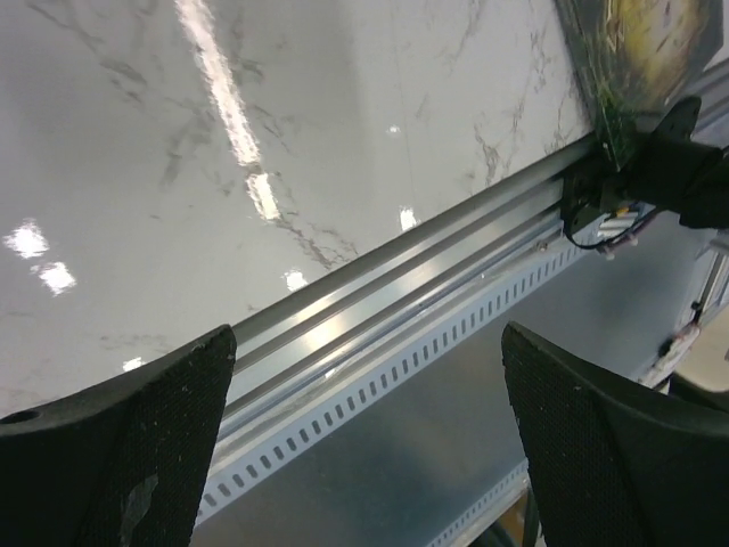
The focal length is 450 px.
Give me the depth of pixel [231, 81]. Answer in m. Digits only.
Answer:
0.200
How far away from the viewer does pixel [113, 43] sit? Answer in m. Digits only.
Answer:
0.170
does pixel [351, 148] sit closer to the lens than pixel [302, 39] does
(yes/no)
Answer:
no
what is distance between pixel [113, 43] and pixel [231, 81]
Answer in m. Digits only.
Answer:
0.047
